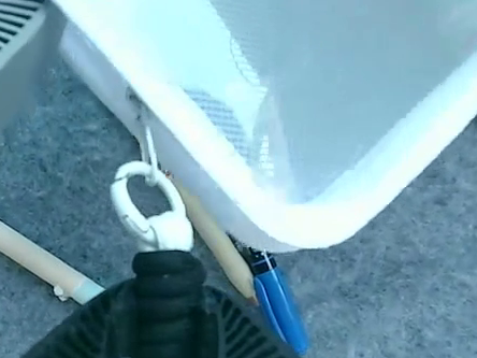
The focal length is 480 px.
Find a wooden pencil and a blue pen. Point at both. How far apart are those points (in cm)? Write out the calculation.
Wooden pencil: at (215, 242), depth ≈ 22.1 cm
Blue pen: at (279, 306), depth ≈ 21.6 cm
Gap in the image plane ≈ 4.0 cm
Depth gap = 22.1 − 21.6 = 0.5 cm
Total distance = √(gap in the image plane² + depth gap²) = √(4.0² + 0.5²) = 4.0 cm
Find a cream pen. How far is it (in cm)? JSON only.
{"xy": [23, 253], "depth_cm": 23.1}
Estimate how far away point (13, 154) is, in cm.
23.9
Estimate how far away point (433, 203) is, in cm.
21.8
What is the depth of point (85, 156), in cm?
23.4
